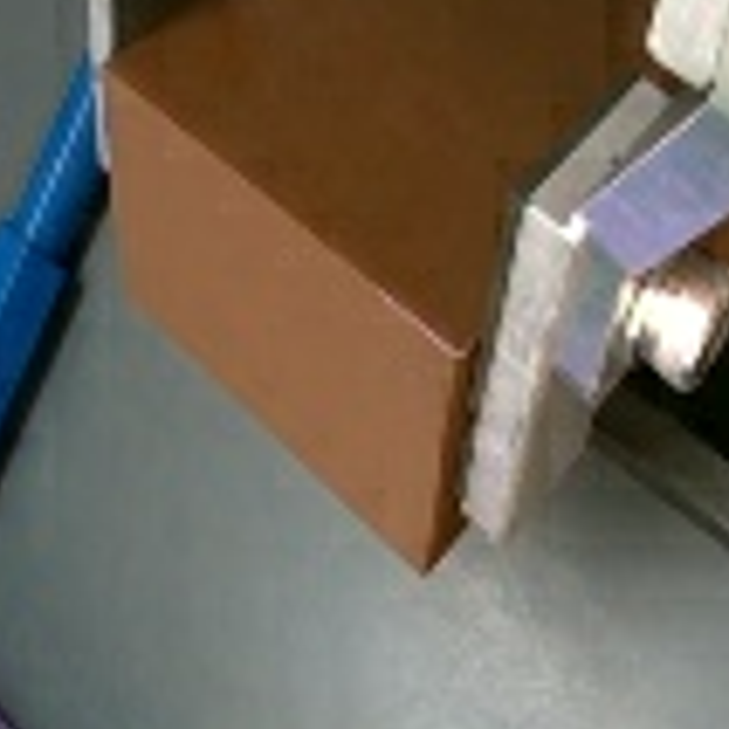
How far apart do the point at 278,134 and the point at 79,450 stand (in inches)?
5.58

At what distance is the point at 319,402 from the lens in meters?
0.15

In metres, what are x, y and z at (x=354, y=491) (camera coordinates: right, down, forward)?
(-0.002, 0.013, 0.151)

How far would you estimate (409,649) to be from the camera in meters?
0.23

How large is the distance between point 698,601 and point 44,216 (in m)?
0.17

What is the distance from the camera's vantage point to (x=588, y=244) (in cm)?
11.3

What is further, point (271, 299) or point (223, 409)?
point (223, 409)

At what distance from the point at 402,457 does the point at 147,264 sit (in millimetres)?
51

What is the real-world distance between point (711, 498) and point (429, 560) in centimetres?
5.2

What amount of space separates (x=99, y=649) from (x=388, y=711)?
0.08 metres

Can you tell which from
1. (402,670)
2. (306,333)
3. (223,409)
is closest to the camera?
(306,333)

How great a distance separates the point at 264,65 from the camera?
0.519ft

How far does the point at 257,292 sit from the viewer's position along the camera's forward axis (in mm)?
149

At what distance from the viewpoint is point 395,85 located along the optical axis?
0.16 meters

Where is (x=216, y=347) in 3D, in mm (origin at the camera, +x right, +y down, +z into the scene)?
(-22, -2, 161)

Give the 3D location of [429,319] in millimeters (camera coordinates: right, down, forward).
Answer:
(7, -4, 130)

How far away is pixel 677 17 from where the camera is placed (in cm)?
10.5

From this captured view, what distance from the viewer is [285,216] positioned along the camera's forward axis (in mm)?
140

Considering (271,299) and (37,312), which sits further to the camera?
(37,312)

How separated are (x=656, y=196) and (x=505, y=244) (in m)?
0.02

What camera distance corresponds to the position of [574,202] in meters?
0.11

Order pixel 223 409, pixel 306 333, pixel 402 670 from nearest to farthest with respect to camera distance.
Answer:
pixel 306 333 → pixel 402 670 → pixel 223 409
